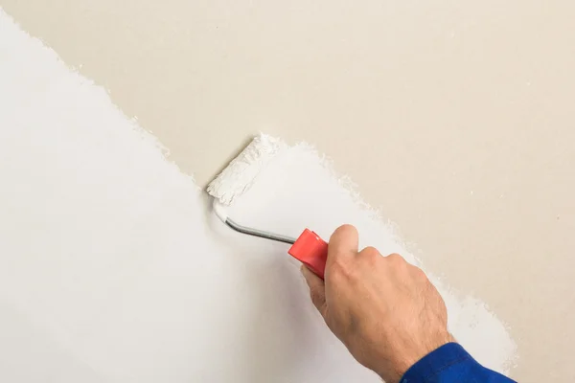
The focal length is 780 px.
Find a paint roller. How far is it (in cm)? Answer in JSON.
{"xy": [243, 182], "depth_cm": 75.4}
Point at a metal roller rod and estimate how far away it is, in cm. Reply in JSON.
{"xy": [259, 233], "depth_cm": 75.8}
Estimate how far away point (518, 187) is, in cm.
85.7
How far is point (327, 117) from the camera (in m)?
0.795
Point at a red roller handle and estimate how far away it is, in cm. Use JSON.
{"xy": [310, 252], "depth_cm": 75.2}
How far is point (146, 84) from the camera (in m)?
0.736
